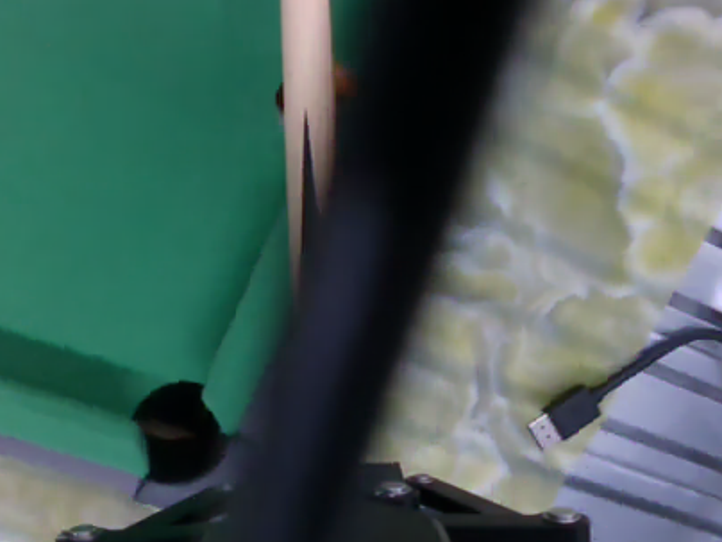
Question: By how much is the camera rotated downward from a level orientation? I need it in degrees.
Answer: 66

